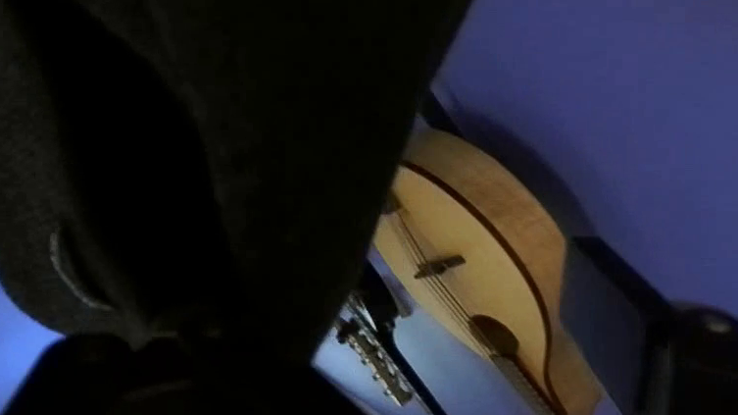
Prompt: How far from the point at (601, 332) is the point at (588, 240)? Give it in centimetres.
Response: I'd say 2.0 cm.

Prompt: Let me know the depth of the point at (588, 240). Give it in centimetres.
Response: I'd say 16.2 cm.

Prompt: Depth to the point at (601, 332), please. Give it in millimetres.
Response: Looks like 153 mm.

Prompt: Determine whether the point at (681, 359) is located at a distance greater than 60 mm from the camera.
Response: yes

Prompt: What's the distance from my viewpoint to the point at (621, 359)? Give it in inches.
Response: Around 5.7 in.

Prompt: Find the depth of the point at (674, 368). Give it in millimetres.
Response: About 108 mm.

